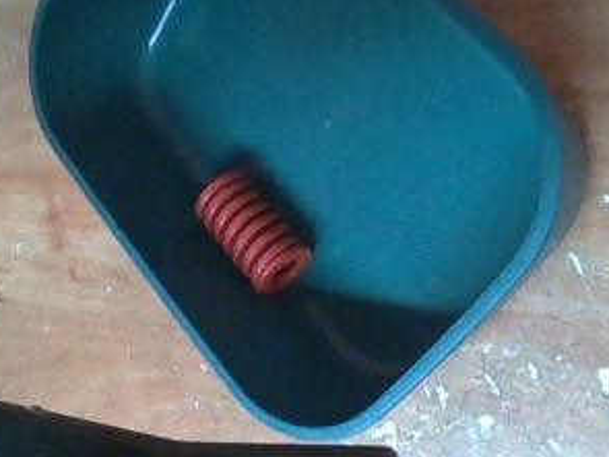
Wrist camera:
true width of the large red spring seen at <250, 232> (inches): 1.1
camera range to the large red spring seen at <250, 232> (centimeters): 35.1
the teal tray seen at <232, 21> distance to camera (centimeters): 37.6
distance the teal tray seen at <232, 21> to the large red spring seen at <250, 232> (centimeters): 10.5
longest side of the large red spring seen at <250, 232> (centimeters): 5.7
